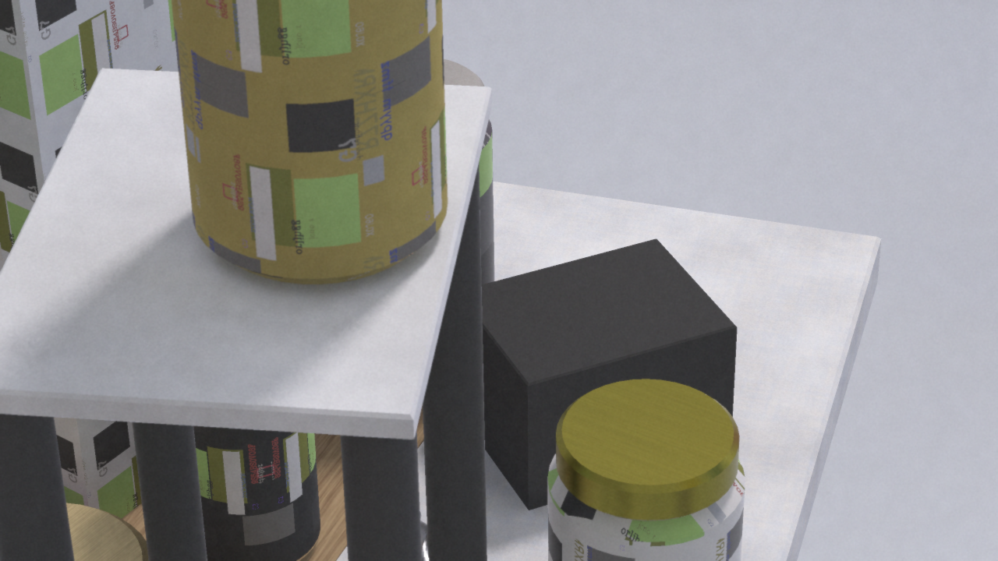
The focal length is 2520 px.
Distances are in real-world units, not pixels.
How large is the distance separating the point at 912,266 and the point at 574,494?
6.430 ft

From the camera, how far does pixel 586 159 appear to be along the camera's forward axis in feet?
9.592

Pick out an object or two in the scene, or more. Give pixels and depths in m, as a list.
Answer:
- jar [645, 477]: 0.811 m

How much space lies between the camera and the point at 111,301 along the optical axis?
67.4cm

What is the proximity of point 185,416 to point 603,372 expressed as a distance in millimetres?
369

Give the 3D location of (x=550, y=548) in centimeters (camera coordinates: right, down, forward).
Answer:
(1.8, 9.1, 85.1)

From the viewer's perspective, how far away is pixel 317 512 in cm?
98.6

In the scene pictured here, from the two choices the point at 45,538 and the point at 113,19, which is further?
the point at 113,19

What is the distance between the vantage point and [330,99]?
0.640 meters

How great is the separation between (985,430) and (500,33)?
948 mm

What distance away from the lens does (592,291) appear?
3.365 feet

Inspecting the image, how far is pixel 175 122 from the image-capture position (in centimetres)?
75.0

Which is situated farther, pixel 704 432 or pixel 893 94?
pixel 893 94

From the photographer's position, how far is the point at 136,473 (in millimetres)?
1006

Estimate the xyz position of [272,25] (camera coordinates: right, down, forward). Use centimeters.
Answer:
(-5.6, -6.4, 62.8)

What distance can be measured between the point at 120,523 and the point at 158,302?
0.297 meters

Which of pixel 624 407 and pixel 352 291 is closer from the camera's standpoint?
pixel 352 291

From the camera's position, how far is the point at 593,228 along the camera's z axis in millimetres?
1180
